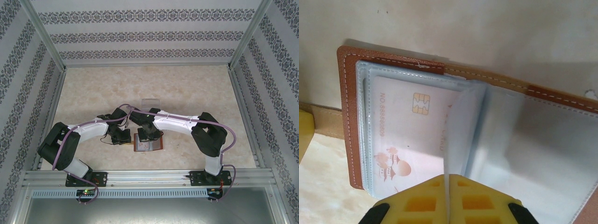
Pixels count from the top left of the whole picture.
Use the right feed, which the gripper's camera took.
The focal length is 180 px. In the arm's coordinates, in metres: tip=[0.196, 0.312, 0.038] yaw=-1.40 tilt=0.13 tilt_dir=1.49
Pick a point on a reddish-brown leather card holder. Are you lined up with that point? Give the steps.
Reddish-brown leather card holder: pixel (345, 93)
Where the gripper would land: (452, 166)
Offset right in the picture ≈ -0.063 m
Offset up in the picture ≈ 0.038 m
Picture right, in the arm's axes = (cos(yaw), sin(yaw)) = (cos(-1.40), sin(-1.40)) = (0.170, -0.985)
Picture up, in the arm's axes = (-sin(yaw), cos(yaw)) = (0.985, 0.170)
Move = offset right * picture right + offset up * picture up = -0.063 * (0.170, -0.985) + 0.038 * (0.985, 0.170) = (0.027, 0.069) m
Goal = tip + move = (0.196, 0.312) + (0.027, 0.069) = (0.223, 0.381) m
Distance to move = sqrt(0.027^2 + 0.069^2) = 0.074 m
Lined up (within 0.02 m)? 0.074 >= 0.02, so no
